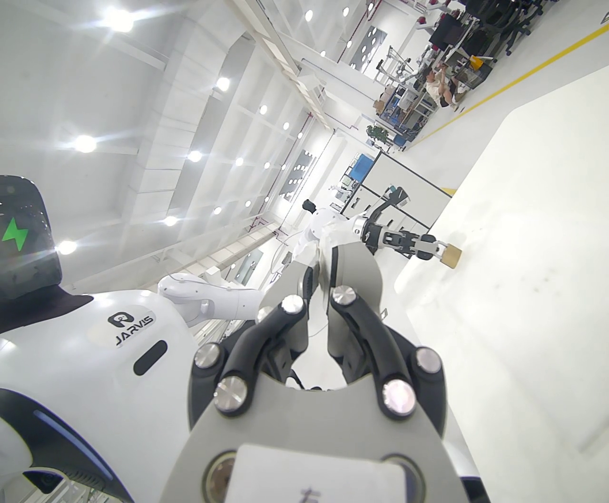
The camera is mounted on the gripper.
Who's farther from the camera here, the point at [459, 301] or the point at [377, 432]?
point at [459, 301]

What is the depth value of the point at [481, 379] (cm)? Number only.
27.8

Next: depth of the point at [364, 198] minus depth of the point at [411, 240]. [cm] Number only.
146.9

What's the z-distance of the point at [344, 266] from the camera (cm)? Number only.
9.8

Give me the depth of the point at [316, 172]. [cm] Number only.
588.7

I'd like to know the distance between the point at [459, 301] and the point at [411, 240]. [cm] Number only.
14.4

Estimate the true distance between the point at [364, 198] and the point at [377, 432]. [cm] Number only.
200.2

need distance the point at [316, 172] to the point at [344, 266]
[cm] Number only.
602.5

